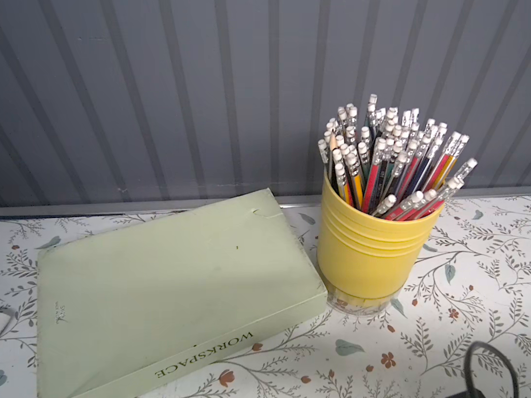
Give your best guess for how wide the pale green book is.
about 18 centimeters
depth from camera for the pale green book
about 34 centimeters
